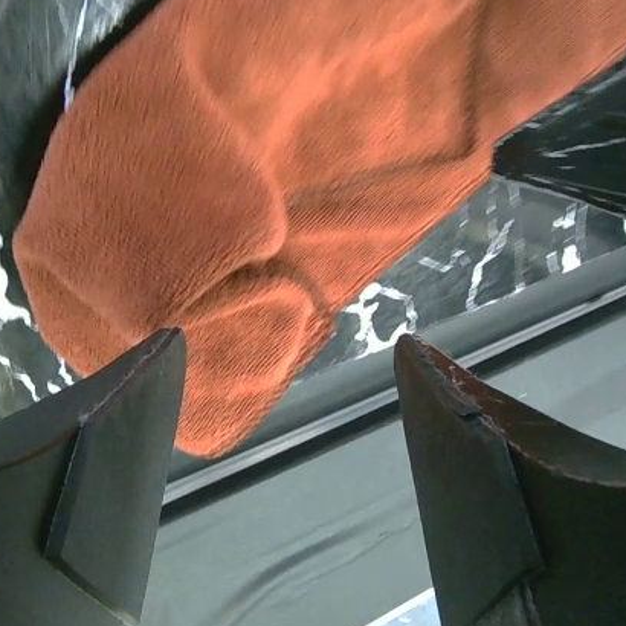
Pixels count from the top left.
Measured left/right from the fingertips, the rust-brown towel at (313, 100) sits 0.007 meters right.
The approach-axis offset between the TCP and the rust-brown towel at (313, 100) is 0.087 meters.
